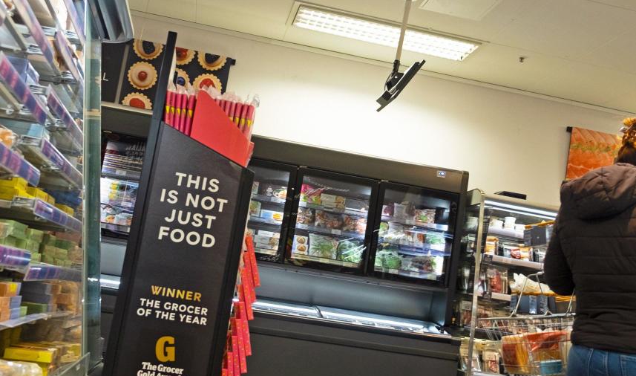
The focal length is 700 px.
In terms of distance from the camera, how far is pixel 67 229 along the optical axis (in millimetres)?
2186

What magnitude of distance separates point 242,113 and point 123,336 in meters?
1.15

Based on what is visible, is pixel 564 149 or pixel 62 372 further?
pixel 564 149

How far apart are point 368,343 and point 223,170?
3449 millimetres

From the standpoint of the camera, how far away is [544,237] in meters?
5.19

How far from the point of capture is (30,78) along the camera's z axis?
5.21 feet

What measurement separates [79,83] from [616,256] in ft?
5.85

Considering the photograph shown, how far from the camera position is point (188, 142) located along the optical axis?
2.42 metres

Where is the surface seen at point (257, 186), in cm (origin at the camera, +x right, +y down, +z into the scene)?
(-52, -2, 610)

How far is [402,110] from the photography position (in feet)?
23.4

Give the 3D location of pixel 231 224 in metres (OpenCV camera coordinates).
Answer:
(-0.30, 0.13, 2.45)

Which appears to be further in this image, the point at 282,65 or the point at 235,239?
the point at 282,65

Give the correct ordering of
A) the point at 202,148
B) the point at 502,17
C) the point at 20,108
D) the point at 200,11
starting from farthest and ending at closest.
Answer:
the point at 200,11, the point at 502,17, the point at 202,148, the point at 20,108

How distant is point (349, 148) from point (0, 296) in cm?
560

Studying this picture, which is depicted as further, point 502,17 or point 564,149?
point 564,149

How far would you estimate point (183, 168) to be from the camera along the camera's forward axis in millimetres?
2418

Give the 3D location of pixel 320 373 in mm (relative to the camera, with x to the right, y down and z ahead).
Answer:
(20, 1454, 5494)

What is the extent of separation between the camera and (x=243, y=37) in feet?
22.8

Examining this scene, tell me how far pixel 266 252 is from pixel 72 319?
3.72 meters

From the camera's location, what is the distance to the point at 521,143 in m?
7.33

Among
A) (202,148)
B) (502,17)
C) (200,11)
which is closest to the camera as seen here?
(202,148)

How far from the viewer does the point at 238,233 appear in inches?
97.5

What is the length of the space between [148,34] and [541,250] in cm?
422
